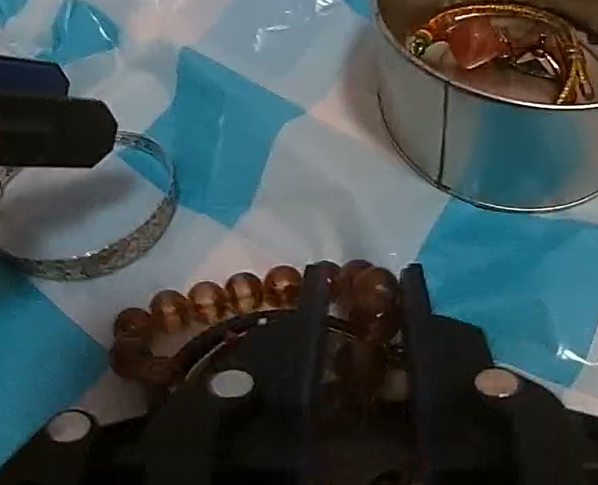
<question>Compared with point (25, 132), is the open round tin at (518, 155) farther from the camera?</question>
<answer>Yep.</answer>
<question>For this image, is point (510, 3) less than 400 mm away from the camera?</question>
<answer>Yep.</answer>
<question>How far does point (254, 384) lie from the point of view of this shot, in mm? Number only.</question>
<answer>83</answer>
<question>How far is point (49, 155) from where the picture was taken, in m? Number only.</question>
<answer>0.118</answer>
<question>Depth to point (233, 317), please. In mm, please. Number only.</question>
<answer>137</answer>
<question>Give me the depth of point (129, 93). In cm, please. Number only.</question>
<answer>19.0</answer>
